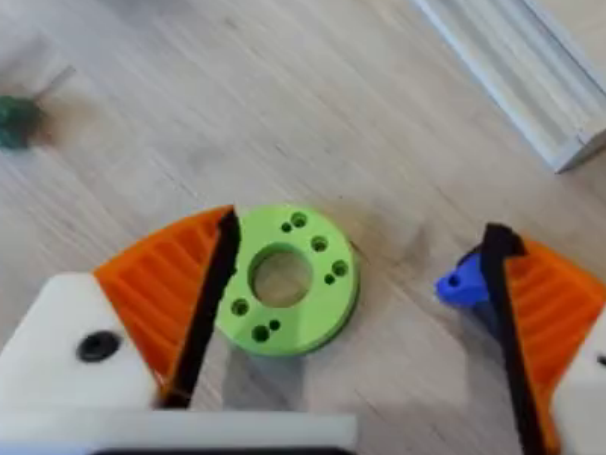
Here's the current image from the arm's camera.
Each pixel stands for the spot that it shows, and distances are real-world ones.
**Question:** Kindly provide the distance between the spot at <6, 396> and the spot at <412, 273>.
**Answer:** 24.1 centimetres

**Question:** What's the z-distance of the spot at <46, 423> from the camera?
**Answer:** 13.1 centimetres

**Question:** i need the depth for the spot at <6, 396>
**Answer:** 13.9 centimetres

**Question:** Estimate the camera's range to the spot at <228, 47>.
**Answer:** 39.0 centimetres

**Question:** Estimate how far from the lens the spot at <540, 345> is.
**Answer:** 15.9 centimetres

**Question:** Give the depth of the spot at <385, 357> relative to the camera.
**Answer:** 32.3 centimetres

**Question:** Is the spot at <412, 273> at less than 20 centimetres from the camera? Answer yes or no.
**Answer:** No

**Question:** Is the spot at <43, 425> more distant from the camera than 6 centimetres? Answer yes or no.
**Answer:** Yes

